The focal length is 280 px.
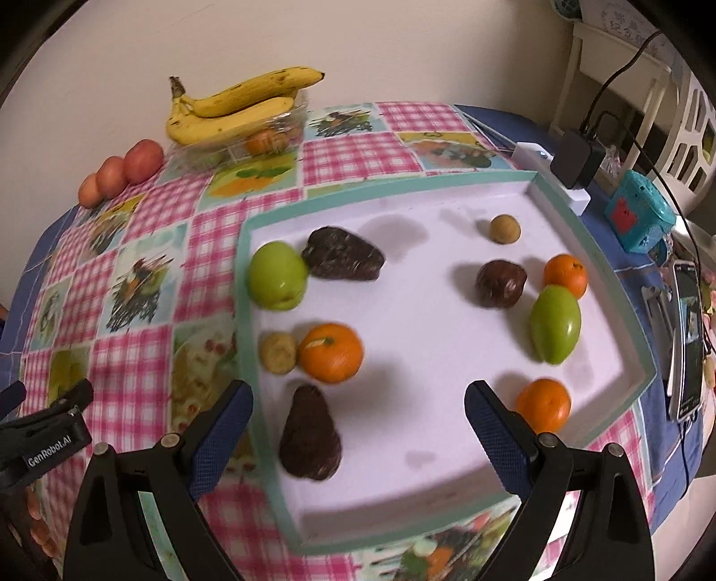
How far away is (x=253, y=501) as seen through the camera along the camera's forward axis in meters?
0.13

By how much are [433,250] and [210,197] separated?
24.1 centimetres

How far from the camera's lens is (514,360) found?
161 millimetres

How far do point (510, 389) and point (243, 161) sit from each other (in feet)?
1.22

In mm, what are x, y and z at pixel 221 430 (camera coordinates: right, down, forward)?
(-46, 42, 79)

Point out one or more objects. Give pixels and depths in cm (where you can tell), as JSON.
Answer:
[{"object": "teal toy", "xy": [638, 212]}, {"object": "phone", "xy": [687, 340]}, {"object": "green mango", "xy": [555, 324], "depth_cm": 14.0}, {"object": "white chair", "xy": [671, 90]}, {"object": "black plug", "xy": [575, 161]}, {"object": "green apple", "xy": [278, 276], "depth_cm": 16.1}]

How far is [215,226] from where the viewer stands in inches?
9.27

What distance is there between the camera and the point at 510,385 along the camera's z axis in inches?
6.07

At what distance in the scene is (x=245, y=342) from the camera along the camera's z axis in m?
0.15

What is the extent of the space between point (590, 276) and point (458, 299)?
145 millimetres

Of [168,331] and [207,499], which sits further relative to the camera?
[168,331]

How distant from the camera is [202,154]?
26.4cm

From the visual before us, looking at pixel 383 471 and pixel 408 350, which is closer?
pixel 383 471

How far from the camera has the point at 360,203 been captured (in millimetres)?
215

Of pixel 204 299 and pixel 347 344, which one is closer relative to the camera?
pixel 347 344

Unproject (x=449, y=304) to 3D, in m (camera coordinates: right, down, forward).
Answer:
(0.064, -0.002, 0.184)

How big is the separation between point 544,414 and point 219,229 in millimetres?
296

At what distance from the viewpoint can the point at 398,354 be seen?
170 millimetres
